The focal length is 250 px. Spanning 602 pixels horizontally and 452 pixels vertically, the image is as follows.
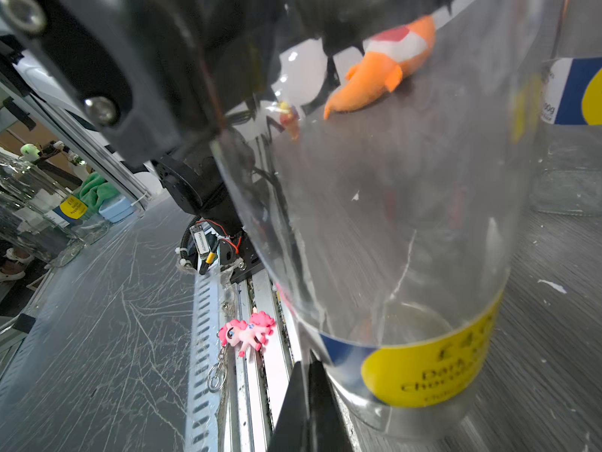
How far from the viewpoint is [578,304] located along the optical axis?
163 mm

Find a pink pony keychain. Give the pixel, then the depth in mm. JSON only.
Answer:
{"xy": [248, 333], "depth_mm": 259}

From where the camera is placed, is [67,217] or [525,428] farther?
[67,217]

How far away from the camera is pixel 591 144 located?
0.151 meters

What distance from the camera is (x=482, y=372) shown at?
16.5 centimetres

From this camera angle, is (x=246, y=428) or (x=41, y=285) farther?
(x=41, y=285)

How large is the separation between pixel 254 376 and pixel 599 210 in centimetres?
31.4

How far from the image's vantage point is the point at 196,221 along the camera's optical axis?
398mm

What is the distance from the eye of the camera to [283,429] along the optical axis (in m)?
0.063

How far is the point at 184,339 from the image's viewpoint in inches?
12.07

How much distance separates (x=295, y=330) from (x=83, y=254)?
66.1 centimetres

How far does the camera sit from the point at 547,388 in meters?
0.147

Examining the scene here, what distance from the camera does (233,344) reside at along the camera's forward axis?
0.258 meters

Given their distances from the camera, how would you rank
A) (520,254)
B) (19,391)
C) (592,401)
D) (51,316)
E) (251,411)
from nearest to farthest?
(592,401)
(520,254)
(251,411)
(19,391)
(51,316)

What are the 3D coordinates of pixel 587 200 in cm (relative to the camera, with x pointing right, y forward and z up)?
(21.9, 18.4, 1.8)

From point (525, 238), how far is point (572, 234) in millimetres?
29

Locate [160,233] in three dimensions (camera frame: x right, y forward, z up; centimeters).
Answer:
(-28.1, 51.8, -1.5)

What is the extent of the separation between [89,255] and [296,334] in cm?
62.1
